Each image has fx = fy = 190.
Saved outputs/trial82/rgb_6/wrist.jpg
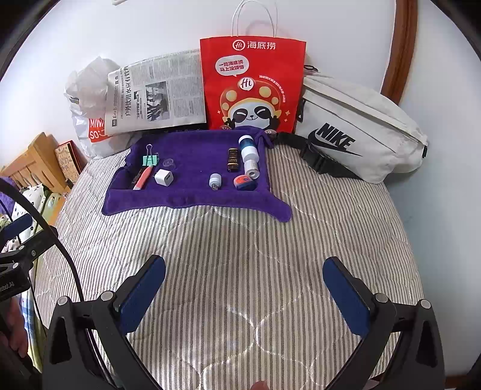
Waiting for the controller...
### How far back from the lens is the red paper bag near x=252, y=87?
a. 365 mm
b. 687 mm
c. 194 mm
a. 365 mm

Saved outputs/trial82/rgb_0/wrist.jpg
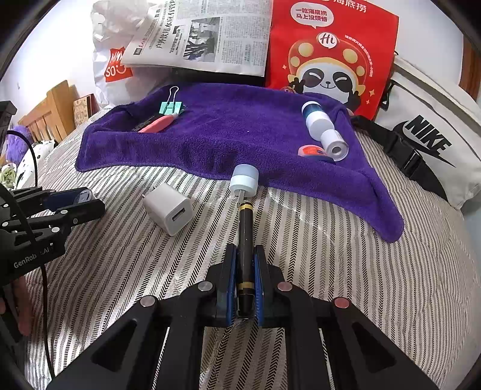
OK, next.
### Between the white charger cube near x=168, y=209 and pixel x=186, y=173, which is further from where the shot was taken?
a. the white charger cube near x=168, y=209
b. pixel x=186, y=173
b. pixel x=186, y=173

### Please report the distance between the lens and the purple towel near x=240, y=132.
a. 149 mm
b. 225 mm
b. 225 mm

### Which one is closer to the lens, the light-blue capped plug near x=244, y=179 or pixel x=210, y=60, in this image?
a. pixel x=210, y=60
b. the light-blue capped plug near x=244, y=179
b. the light-blue capped plug near x=244, y=179

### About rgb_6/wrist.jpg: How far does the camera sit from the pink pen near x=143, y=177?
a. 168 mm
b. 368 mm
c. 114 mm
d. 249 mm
b. 368 mm

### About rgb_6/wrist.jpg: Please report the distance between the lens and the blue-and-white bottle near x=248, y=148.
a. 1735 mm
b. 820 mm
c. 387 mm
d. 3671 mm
c. 387 mm

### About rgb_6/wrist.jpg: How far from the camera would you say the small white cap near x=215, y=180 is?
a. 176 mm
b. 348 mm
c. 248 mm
b. 348 mm

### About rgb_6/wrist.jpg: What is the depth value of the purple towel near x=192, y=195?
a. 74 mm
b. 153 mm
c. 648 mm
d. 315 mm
d. 315 mm

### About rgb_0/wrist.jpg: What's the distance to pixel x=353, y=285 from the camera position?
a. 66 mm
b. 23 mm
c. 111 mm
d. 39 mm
c. 111 mm

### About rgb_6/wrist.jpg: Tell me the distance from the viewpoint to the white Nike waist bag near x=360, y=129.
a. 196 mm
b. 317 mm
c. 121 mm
b. 317 mm

